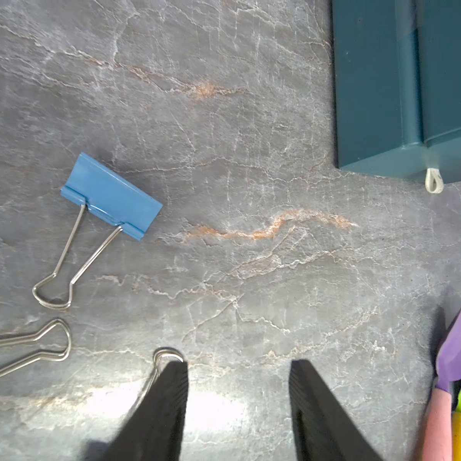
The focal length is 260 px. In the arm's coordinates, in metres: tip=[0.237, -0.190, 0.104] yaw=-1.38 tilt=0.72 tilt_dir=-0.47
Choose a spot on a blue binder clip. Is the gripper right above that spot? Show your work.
Blue binder clip: at (97, 189)
Spot straight below the gripper: (171, 317)
Gap right in the picture ≈ -0.047 m
Gap up in the picture ≈ 0.074 m
Picture right, in the arm's axes = (cos(yaw), sin(yaw)) = (cos(-1.38), sin(-1.38)) = (0.190, -0.982)
Picture up, in the arm's axes = (-sin(yaw), cos(yaw)) = (0.982, 0.190)
Move = gap right * picture right + gap up * picture up = -0.047 * (0.190, -0.982) + 0.074 * (0.982, 0.190) = (0.064, 0.060) m
New position = tip + move = (0.237, -0.190) + (0.064, 0.060) = (0.301, -0.130) m
Length of the move = sqrt(0.064^2 + 0.060^2) = 0.088 m
Lined up (within 0.02 m)? 0.088 >= 0.02, so no
